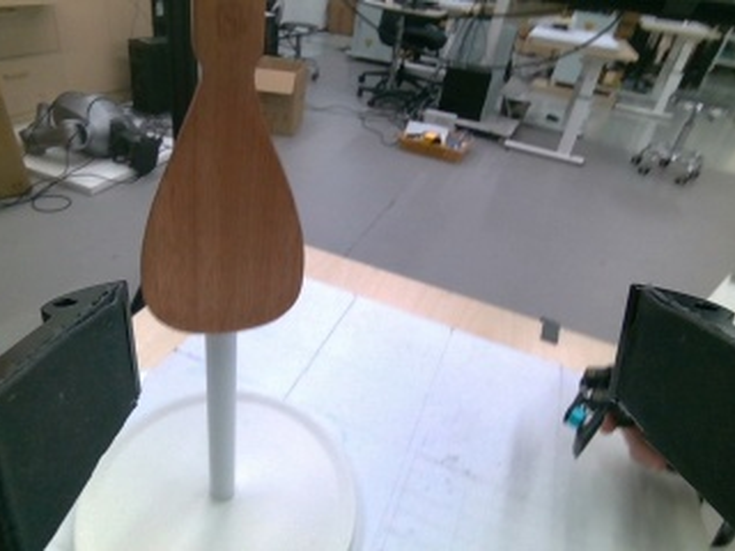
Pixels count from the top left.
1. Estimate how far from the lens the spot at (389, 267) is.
Approximately 74.4 in
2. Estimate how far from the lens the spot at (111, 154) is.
Approximately 86.8 in
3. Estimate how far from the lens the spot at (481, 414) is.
Approximately 19.9 in
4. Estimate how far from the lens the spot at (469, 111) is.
Approximately 139.0 in
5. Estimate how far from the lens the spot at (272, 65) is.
Approximately 112.4 in
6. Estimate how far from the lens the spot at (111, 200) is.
Approximately 78.2 in
